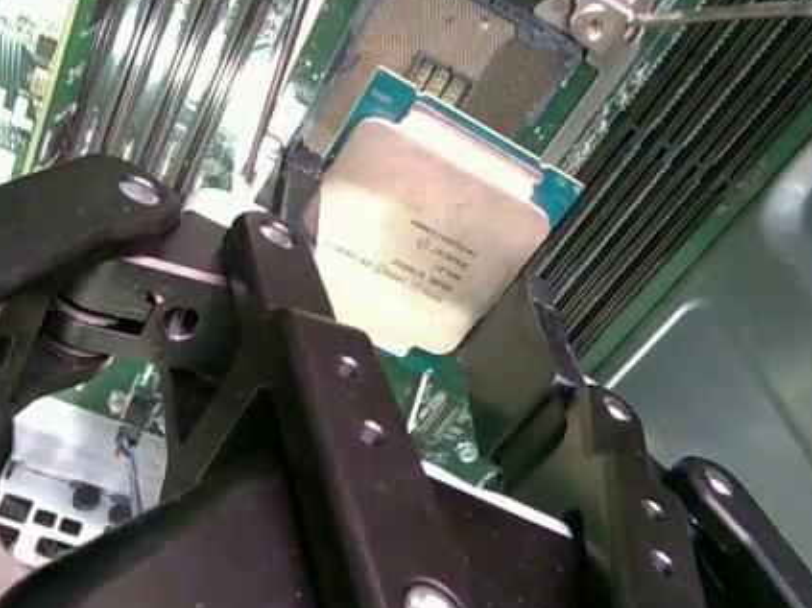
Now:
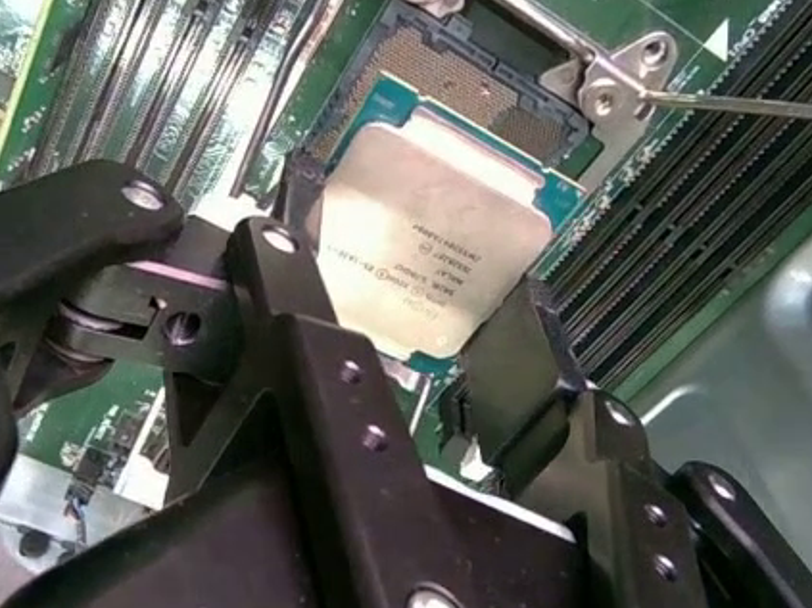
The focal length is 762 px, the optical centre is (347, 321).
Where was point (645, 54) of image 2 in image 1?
out of view
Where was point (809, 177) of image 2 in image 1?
[794, 89]
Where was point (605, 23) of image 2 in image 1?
out of view
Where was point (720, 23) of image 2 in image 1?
out of view
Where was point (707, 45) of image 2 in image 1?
out of view
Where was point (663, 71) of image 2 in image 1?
out of view
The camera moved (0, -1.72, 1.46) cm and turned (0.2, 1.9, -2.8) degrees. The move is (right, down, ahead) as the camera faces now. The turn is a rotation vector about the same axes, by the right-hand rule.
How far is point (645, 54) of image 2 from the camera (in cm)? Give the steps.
Same point in image 1: out of view, so can't triangulate
Depth by eye ≈ 15.9 cm
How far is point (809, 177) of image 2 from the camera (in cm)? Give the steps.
Same point in image 1: (794, 89)
Lens distortion: small
With the camera's turn undone = (794, 89) rotated by (-0.2, -1.9, 2.8) degrees = (771, 117)
Disparity in y = 117 - 177 = -60 px
Pixels from centre = 117 - 321 = -204 px
Depth = (focal length · move down - pixels from centre · move ahead) / disparity = (762 · (-1.72) - (-204) · 1.46) / (-60) = (-1310.64 - (-297.84)) / (-60) = -1012.8 / (-60) = 16.9 cm
